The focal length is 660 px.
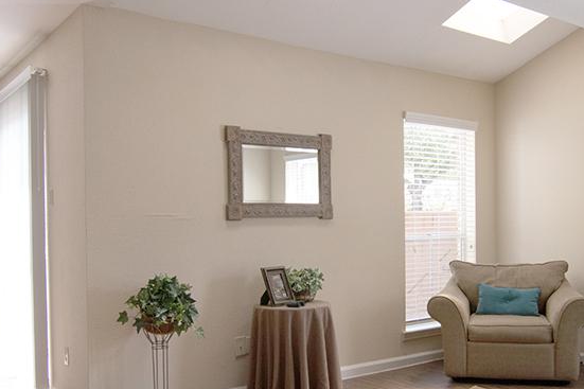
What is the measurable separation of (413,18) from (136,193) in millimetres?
2413

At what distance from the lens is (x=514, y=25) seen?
18.6ft

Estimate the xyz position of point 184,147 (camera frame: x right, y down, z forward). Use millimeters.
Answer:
(-702, -305, 4574)

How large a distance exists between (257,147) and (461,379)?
7.92 feet

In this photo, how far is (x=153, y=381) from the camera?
4.34 m

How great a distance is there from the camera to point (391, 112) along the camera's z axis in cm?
566

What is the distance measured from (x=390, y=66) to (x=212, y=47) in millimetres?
1680

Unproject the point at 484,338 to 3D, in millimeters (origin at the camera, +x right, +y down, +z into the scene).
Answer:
(1493, 1115, 4912)

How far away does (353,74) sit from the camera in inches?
215

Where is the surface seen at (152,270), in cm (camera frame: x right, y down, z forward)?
(-89, 50, 438)

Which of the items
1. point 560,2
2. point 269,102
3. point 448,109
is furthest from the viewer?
point 448,109

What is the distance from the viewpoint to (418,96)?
5852 mm

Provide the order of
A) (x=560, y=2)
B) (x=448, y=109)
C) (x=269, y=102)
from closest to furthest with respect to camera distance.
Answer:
(x=560, y=2) → (x=269, y=102) → (x=448, y=109)

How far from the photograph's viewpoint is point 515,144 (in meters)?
6.21

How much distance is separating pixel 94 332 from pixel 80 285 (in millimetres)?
311

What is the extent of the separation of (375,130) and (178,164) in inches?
71.0

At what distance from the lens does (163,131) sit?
450 cm

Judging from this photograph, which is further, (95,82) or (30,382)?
(30,382)

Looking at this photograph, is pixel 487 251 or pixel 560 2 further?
pixel 487 251

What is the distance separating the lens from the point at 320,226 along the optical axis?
17.0ft

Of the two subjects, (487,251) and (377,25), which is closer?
(377,25)

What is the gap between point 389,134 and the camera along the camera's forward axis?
563 centimetres

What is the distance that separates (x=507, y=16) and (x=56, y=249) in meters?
4.09
